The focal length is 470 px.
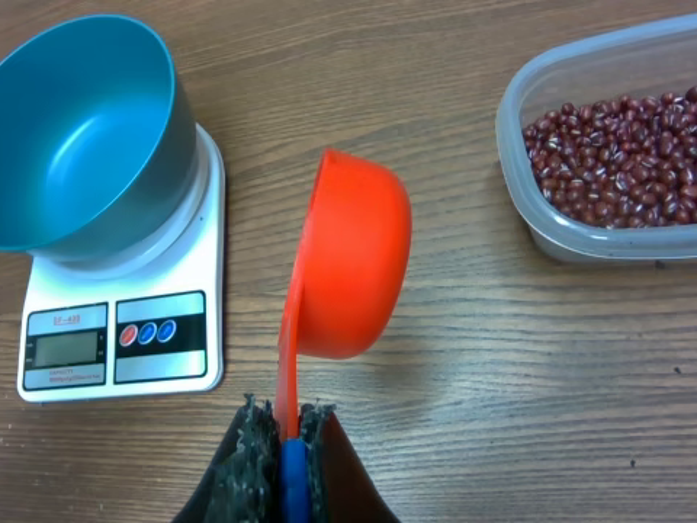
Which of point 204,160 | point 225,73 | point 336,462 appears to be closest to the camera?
point 336,462

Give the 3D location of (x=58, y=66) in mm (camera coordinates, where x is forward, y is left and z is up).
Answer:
(312, 205, 139)

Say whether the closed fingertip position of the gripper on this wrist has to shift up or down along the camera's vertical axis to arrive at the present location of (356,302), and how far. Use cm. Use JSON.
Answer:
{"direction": "up", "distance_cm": 2.4}

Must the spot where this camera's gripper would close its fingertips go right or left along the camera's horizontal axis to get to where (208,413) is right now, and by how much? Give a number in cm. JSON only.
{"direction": "left", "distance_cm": 7.9}

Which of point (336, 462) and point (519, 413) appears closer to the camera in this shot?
point (336, 462)

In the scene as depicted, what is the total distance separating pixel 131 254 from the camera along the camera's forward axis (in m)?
0.297

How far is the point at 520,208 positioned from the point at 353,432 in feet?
0.501

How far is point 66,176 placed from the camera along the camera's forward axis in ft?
1.106

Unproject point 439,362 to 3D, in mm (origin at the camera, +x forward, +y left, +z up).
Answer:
(281, -52, -59)

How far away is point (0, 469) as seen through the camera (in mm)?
302

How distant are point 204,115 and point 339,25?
136 millimetres

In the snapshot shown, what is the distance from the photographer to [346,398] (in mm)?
282

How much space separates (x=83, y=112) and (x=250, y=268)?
0.179 metres

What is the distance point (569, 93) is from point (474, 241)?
98 mm

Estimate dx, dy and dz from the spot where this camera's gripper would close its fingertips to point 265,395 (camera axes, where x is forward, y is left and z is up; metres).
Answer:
(0.196, 0.042, -0.049)

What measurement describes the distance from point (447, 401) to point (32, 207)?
309 millimetres

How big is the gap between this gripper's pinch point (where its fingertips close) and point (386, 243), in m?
0.049

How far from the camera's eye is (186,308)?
0.298m

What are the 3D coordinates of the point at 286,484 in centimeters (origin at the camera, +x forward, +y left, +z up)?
(7.0, 0.9, -3.3)

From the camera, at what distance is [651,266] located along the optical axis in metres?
0.281

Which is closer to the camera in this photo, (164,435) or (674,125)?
(674,125)

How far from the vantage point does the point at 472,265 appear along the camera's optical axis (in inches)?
11.75

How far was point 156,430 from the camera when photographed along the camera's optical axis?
0.963 feet

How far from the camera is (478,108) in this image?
33.9cm

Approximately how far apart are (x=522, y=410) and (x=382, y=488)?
87 mm

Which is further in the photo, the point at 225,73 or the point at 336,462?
the point at 225,73

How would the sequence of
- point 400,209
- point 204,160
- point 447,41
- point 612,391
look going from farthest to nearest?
point 447,41 > point 204,160 > point 612,391 > point 400,209
